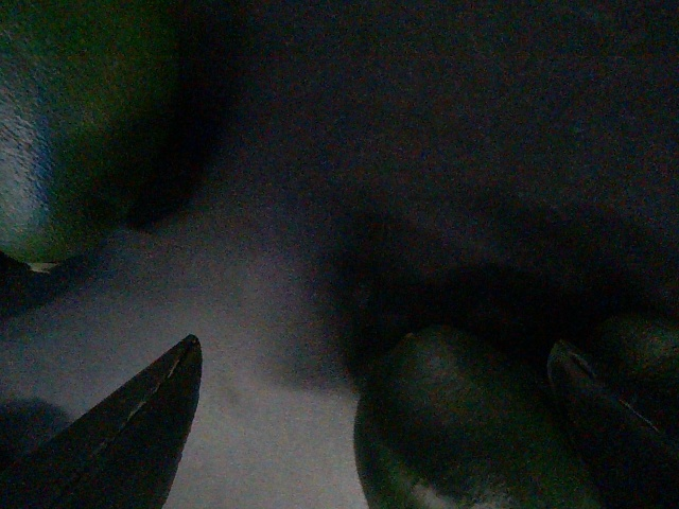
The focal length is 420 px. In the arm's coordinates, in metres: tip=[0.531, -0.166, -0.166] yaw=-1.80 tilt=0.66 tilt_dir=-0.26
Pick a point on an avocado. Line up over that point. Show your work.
Avocado: pixel (468, 424)
Going straight down, the gripper lands at: (360, 343)
Error right in the picture ≈ 0.020 m
Error up in the picture ≈ -0.014 m
Picture right, in the arm's axes = (cos(yaw), sin(yaw)) = (cos(-1.80), sin(-1.80)) = (-0.227, -0.974)
Picture up, in the arm's axes = (-sin(yaw), cos(yaw)) = (0.974, -0.227)
Move = error right × picture right + error up × picture up = 0.020 × (-0.227, -0.974) + (-0.014) × (0.974, -0.227) = (-0.018, -0.016) m
Goal = tip + move = (0.531, -0.166) + (-0.018, -0.016) = (0.513, -0.182) m
Length of the move = √((-0.018)² + (-0.016)²) = 0.024 m
Lined up already (within 0.02 m)? 0.024 ≥ 0.02, so no
